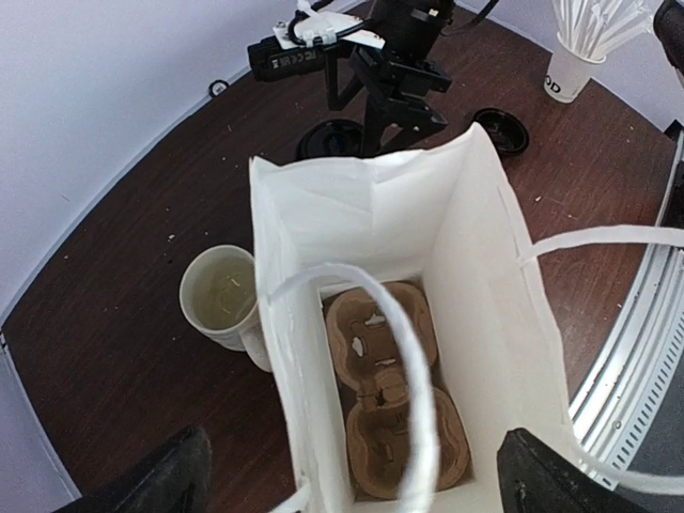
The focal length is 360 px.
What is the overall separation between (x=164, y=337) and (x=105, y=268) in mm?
158

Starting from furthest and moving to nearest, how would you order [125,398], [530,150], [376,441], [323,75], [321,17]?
[323,75]
[530,150]
[125,398]
[376,441]
[321,17]

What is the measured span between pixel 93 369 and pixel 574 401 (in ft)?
2.03

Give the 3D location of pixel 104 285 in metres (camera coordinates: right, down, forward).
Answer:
(-0.357, 0.027, 0.436)

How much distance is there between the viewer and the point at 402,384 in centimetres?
33.4

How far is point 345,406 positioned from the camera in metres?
0.36

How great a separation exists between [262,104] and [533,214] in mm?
444

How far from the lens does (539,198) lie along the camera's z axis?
0.45m

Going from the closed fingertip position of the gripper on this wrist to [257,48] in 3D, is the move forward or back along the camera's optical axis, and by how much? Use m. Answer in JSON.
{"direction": "forward", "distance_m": 0.117}

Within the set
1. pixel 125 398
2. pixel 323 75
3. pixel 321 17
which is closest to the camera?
pixel 321 17

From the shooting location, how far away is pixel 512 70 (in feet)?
1.77

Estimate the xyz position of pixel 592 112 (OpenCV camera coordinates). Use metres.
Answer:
(0.429, -0.274, 0.501)

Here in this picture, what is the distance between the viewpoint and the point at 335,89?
324 millimetres

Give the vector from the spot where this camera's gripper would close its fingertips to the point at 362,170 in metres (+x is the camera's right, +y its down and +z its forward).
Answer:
(0.004, -0.096, 0.065)

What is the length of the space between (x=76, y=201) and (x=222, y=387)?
41.6 cm

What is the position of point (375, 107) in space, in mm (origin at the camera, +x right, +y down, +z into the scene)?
(17, -111, 234)

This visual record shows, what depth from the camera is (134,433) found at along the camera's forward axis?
0.36m

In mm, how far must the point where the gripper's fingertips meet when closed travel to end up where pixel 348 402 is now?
288

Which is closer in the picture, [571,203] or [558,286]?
[558,286]

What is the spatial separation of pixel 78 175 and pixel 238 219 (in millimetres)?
308

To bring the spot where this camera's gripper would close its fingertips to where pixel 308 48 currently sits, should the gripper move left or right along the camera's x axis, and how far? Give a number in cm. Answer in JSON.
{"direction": "left", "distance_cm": 3.1}

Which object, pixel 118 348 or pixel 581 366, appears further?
pixel 118 348

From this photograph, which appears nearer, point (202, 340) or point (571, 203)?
point (202, 340)

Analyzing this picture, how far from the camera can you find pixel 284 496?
33.5 cm

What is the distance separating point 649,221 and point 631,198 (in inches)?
1.86

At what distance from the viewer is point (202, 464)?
0.09m

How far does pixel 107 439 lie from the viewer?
360 millimetres
